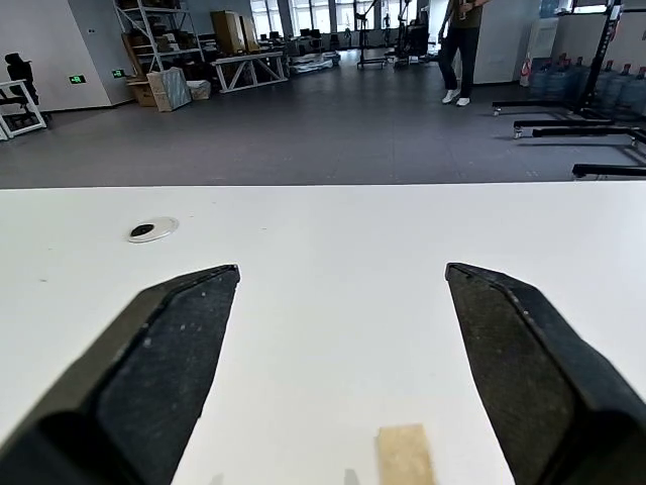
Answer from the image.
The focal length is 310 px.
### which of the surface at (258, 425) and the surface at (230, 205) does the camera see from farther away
My answer is the surface at (230, 205).

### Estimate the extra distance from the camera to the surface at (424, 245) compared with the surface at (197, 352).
Looks like 10.1 inches.

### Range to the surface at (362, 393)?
The depth is 8.1 inches.

